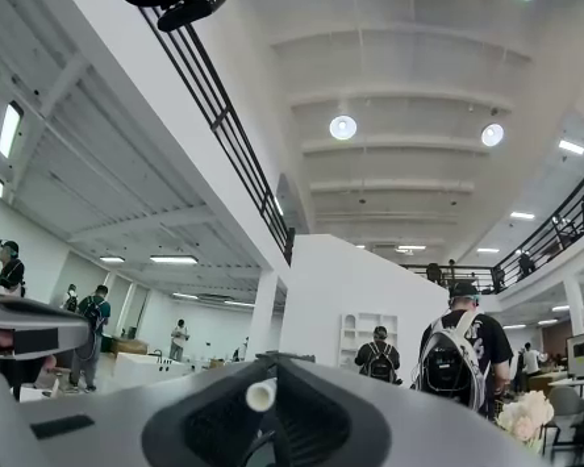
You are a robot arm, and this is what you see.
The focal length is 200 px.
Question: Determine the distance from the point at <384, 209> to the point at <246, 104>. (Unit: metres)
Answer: 6.080 metres.

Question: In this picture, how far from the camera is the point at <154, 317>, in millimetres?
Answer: 6137 millimetres.

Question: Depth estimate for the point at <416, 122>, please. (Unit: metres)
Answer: 4.725 metres.

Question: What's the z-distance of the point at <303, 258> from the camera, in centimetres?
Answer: 445.4 centimetres.

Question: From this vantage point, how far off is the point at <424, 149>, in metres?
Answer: 5.257 metres.

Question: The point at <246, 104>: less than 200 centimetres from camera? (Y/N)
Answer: N.

